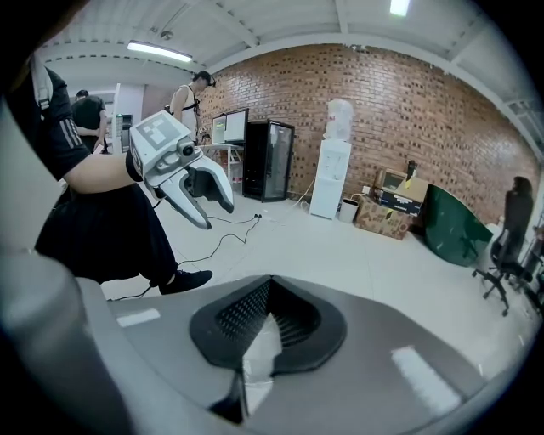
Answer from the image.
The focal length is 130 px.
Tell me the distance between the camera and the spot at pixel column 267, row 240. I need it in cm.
97.0 centimeters.

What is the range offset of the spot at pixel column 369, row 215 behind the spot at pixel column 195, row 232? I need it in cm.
20.8 centimeters.

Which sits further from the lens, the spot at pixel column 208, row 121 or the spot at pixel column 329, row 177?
The spot at pixel column 208, row 121.

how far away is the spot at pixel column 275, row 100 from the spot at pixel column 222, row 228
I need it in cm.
183.9 centimeters.

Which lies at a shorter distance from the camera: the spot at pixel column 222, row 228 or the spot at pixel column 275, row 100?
The spot at pixel column 222, row 228.

